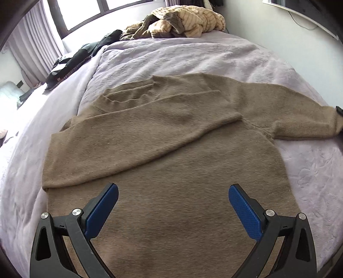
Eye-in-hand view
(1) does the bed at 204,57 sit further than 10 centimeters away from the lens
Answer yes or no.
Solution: yes
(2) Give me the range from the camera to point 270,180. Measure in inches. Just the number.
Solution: 5.2
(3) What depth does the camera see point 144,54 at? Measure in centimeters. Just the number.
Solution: 33.7
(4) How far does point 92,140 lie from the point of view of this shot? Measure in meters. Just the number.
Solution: 0.207
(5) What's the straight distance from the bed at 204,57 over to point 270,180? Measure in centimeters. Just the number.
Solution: 33.2
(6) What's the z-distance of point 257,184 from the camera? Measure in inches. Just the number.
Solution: 5.3
